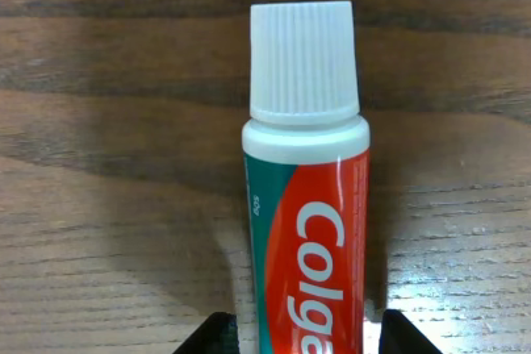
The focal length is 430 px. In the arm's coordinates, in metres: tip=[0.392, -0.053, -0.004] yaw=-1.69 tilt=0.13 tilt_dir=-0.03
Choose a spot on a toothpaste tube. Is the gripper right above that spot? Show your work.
Toothpaste tube: at (308, 246)
Where the gripper would land: (292, 332)
Offset right in the picture ~ 0.003 m
Offset up in the picture ~ 0.027 m
Picture right, in the arm's axes = (cos(yaw), sin(yaw)) = (cos(-1.69), sin(-1.69)) = (-0.119, -0.993)
Picture up, in the arm's axes = (-sin(yaw), cos(yaw)) = (0.993, -0.119)
Move = offset right * picture right + offset up * picture up = 0.003 * (-0.119, -0.993) + 0.027 * (0.993, -0.119) = (0.026, -0.006) m
Target = tip + move = (0.392, -0.053) + (0.026, -0.006) = (0.418, -0.059) m
Distance to move = sqrt(0.026**2 + (-0.006)**2) = 0.027 m
Lined up (within 0.02 m)? 0.027 >= 0.02, so no
